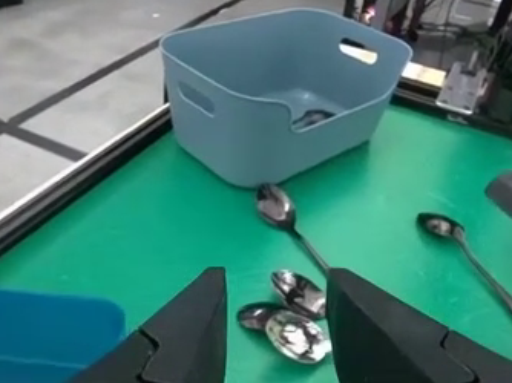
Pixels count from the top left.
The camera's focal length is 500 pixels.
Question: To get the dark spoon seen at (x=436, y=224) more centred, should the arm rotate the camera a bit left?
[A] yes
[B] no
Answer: [B]

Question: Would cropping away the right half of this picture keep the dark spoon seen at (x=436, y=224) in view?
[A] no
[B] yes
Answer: [A]

